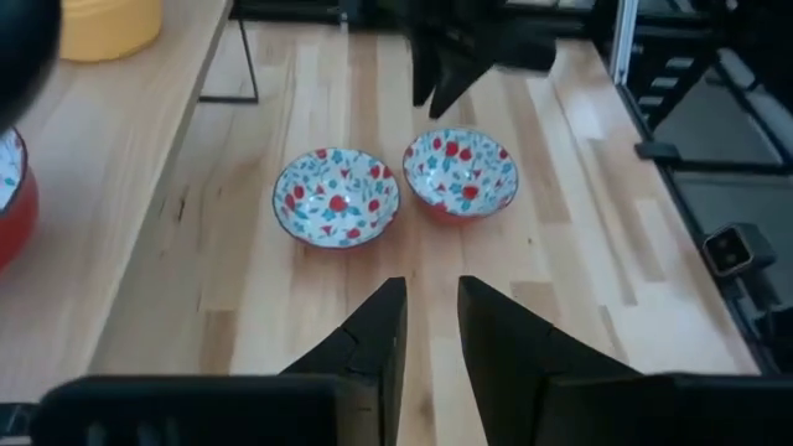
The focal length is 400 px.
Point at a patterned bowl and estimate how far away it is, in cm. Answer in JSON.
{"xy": [337, 190], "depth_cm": 43.5}
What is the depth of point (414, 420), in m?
0.333
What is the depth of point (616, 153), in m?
0.529
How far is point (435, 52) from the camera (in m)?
0.375
